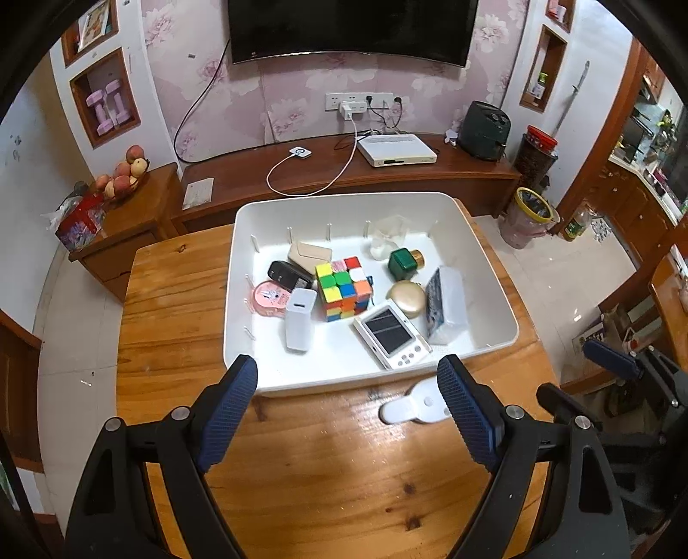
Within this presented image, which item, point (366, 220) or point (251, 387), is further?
point (366, 220)

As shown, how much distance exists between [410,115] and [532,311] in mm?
1202

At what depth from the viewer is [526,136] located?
3.459ft

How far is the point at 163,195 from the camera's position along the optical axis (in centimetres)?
75.1

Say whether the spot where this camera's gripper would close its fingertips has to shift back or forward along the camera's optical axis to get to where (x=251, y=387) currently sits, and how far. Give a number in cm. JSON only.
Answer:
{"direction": "back", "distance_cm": 2.5}

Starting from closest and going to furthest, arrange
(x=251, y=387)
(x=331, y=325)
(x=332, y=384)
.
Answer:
1. (x=251, y=387)
2. (x=332, y=384)
3. (x=331, y=325)

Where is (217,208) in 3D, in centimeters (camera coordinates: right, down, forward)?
(-47.7, -29.6, 87.6)

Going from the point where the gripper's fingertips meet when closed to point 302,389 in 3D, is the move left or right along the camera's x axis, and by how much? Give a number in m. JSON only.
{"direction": "left", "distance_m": 0.039}

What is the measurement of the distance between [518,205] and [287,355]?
1.393m

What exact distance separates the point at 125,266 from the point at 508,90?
2095 millimetres

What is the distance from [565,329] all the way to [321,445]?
57.79 inches

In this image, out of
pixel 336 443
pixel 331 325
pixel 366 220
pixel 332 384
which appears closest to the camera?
pixel 332 384

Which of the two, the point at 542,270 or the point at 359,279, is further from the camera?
the point at 542,270

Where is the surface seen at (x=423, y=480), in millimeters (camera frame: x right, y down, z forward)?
(90, 221, 234)

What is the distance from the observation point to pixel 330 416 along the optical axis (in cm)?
27.4

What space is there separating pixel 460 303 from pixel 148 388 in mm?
420

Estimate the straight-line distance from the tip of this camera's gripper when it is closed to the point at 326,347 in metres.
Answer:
0.191

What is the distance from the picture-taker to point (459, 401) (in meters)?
0.087

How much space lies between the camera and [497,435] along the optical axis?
0.061 meters

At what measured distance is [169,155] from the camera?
850 millimetres

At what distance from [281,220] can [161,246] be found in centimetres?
24.4

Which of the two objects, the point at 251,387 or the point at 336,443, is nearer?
the point at 251,387

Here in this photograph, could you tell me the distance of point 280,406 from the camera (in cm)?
27.6

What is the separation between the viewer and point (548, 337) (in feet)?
3.382

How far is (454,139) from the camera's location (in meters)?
1.220

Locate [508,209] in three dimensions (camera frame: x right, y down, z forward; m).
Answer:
(0.931, -0.446, 1.248)

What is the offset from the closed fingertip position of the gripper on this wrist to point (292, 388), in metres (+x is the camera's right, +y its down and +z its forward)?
(-0.046, 0.055, 0.089)
